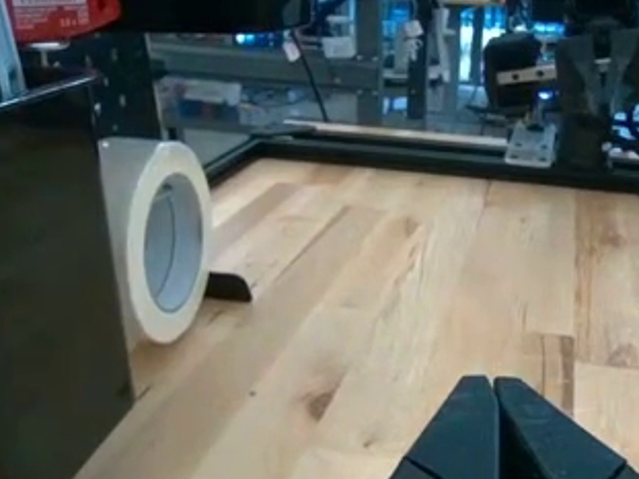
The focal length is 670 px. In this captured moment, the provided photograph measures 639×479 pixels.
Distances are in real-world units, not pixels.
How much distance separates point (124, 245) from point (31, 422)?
13.6cm

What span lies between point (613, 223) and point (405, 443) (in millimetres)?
377

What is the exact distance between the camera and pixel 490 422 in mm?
83

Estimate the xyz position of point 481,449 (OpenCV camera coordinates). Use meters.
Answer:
(0.019, 0.025, 0.075)

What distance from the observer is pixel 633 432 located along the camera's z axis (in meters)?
0.32

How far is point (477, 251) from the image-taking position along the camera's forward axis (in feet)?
1.78

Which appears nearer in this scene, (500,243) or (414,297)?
(414,297)

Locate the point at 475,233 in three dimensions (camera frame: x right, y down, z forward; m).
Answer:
(0.139, -0.006, 0.582)

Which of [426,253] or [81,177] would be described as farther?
[426,253]

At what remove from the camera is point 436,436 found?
0.261 ft

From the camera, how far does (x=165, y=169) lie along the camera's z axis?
0.39 meters

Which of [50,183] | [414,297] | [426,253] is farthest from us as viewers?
[426,253]

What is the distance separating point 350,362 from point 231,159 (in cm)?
40.5

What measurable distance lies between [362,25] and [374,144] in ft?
4.89

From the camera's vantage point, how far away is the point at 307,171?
756 millimetres

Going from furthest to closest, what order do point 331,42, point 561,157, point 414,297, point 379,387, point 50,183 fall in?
point 331,42 > point 561,157 > point 414,297 > point 379,387 > point 50,183

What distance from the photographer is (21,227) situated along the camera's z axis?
0.21 meters

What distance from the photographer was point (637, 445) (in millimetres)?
312

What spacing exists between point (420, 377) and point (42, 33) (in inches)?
9.66

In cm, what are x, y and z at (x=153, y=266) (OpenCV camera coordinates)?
(-9.4, 1.7, 41.4)

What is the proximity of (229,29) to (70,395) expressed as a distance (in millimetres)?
175

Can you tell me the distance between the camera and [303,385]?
378mm

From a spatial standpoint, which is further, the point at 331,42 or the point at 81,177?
the point at 331,42
